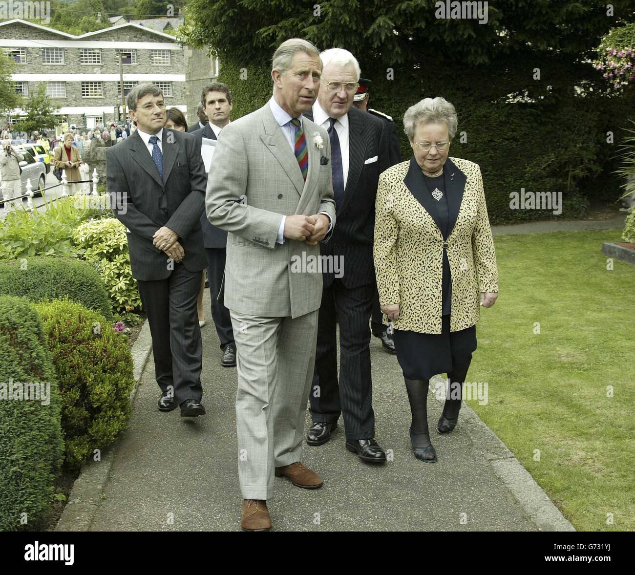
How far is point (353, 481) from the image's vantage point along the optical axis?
14.8 ft

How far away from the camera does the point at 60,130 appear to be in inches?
2763

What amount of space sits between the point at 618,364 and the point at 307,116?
3.59 m

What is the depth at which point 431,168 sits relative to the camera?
15.3 feet

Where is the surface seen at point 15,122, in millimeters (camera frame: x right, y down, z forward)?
(-29622, -16166, 74125)

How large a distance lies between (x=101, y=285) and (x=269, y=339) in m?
2.88

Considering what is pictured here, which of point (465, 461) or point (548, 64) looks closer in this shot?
point (465, 461)

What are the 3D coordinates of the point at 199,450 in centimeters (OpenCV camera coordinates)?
(-79, 108, 501)

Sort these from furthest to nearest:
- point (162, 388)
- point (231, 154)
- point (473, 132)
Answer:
point (473, 132) → point (162, 388) → point (231, 154)

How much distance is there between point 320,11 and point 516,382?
9356 millimetres

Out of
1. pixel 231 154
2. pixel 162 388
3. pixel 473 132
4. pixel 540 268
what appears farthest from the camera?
pixel 473 132

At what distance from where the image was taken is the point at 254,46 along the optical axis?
53.8ft

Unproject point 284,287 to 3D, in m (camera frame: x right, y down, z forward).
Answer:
(-0.18, 0.00, 4.03)

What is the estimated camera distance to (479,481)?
446 centimetres

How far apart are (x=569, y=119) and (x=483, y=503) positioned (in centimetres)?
1155

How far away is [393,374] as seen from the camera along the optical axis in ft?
21.6

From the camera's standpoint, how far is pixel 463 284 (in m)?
4.77

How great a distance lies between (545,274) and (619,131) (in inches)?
231

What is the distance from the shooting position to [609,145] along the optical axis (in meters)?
14.8

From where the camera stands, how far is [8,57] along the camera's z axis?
72375 millimetres

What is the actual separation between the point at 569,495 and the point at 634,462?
61 centimetres

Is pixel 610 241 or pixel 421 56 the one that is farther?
pixel 421 56
